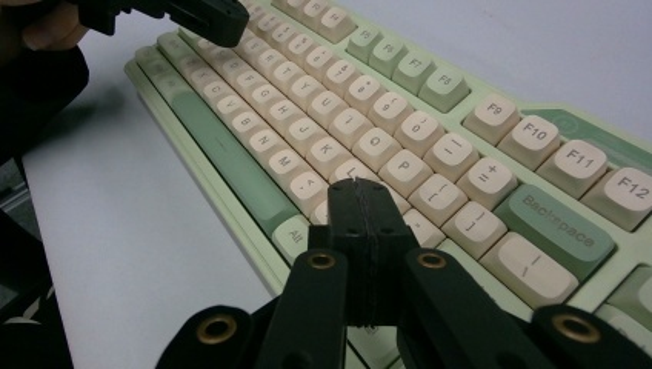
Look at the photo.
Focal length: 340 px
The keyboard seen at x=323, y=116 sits seventeen centimetres from the camera.
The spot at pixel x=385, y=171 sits fifteen centimetres from the camera.
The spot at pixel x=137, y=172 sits twenty-two centimetres from the camera.
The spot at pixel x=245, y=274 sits seventeen centimetres from the camera.
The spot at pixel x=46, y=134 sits twenty-five centimetres from the camera.
